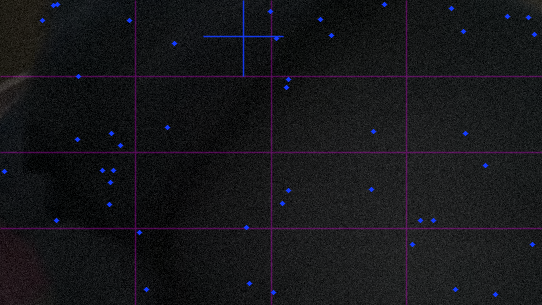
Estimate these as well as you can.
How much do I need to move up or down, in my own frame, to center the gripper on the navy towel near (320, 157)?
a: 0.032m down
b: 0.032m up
b
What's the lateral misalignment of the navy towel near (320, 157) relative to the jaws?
0.005m to the right.
